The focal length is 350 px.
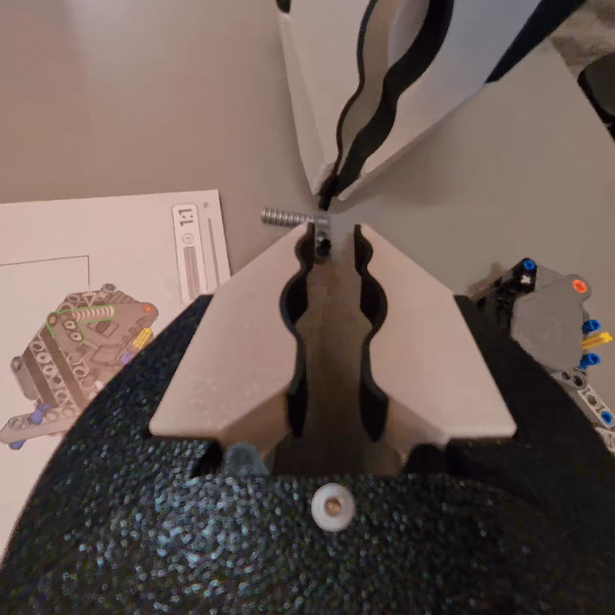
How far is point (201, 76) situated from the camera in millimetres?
175

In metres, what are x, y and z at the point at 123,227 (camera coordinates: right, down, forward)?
(-0.076, -0.035, 0.151)

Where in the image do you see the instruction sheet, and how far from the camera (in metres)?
(65, 254), 0.145 metres

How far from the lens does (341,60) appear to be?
3.42 inches

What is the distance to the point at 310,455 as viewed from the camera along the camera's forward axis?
0.145 metres

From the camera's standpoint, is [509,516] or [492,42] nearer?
[509,516]

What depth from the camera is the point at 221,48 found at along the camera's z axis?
18.2 cm

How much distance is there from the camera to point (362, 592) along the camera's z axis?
47 mm

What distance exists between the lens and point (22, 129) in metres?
0.152

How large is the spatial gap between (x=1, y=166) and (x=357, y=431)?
18.0 cm

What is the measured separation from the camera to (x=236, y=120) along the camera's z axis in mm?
173

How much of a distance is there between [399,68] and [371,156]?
2.7cm

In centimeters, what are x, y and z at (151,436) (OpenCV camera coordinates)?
(-2.7, 2.2, 6.9)

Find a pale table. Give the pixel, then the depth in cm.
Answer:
(106,63), 16.7 cm

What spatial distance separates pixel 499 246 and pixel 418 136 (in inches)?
4.29

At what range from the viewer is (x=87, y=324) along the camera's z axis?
0.141 metres

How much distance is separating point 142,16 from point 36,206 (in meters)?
0.119

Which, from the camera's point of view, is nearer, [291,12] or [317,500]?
[317,500]

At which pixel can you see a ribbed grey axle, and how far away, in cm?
[281,216], 16.5 cm
